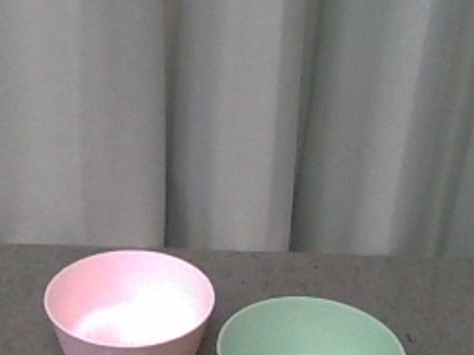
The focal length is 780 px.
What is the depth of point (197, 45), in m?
0.636
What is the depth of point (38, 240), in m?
0.724
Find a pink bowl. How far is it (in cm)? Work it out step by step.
Pixel: (129, 311)
Opposite edges: (49, 317), (207, 317)
Apparent span = 207 − 49 = 158 px
True span ≈ 11.4 cm
Depth = focal length × true span ÷ apparent span = 780 × 11.4 ÷ 158 = 56.3 cm
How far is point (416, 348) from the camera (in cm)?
57.8
